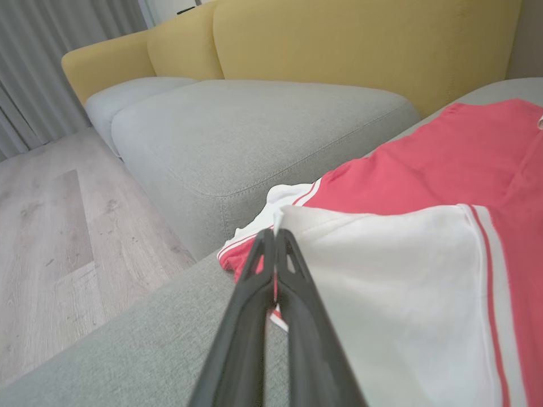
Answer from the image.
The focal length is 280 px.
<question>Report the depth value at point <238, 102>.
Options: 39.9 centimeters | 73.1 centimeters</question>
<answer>73.1 centimeters</answer>
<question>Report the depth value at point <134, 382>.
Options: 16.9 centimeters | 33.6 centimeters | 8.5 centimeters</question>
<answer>16.9 centimeters</answer>
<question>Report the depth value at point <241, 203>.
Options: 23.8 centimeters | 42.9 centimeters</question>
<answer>42.9 centimeters</answer>
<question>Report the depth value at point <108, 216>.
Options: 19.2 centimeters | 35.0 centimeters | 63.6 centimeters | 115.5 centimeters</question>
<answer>115.5 centimeters</answer>
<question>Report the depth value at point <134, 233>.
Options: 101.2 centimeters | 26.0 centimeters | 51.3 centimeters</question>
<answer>101.2 centimeters</answer>
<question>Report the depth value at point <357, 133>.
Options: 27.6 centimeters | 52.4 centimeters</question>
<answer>52.4 centimeters</answer>
